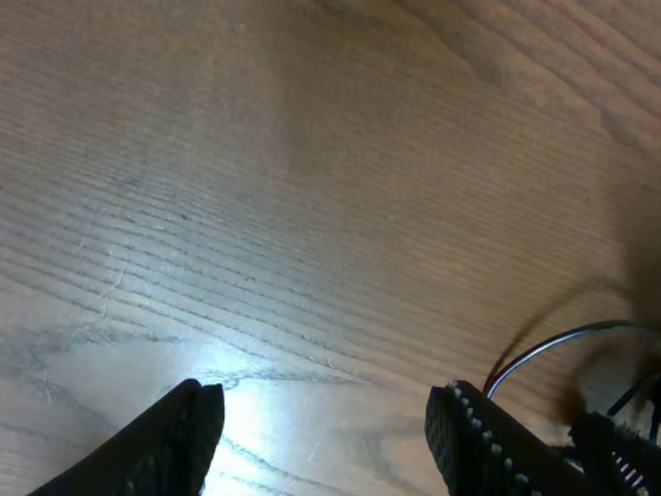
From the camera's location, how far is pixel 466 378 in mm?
277

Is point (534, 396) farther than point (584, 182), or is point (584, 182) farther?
point (534, 396)

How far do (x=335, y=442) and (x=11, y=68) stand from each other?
0.259 m

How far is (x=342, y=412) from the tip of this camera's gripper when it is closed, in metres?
0.186

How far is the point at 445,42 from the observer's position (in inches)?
8.89

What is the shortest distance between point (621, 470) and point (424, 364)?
5.14 inches

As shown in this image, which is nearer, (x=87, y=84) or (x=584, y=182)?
(x=87, y=84)

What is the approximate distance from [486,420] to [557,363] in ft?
0.804

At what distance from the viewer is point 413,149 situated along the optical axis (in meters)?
0.237

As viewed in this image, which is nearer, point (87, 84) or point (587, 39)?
point (87, 84)

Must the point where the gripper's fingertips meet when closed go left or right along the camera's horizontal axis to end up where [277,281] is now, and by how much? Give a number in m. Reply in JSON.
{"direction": "left", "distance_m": 0.027}

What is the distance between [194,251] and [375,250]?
0.315ft

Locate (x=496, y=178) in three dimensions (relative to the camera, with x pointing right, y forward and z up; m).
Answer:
(0.092, 0.248, 0.038)

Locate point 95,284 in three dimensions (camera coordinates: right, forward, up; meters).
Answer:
(-0.121, 0.227, -0.019)

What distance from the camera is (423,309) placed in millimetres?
260

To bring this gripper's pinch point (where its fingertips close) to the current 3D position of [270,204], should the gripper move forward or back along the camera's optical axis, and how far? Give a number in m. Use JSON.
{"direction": "forward", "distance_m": 0.137}

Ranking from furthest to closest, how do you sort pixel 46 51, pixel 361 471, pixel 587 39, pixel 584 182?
pixel 361 471 → pixel 584 182 → pixel 587 39 → pixel 46 51

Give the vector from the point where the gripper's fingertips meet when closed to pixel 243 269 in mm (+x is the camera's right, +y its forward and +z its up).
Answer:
(-45, 143, 23)

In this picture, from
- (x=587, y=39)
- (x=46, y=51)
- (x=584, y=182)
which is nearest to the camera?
(x=46, y=51)

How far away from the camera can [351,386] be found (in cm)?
26.6

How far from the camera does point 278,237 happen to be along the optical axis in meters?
0.237

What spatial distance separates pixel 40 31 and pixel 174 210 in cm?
9.7

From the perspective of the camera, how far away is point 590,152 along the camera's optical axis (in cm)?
25.3

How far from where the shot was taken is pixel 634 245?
0.896ft

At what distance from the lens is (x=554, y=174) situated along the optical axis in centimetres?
25.3

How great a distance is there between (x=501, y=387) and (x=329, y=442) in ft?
0.373

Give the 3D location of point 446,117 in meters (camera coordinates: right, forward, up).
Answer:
(0.061, 0.235, 0.068)
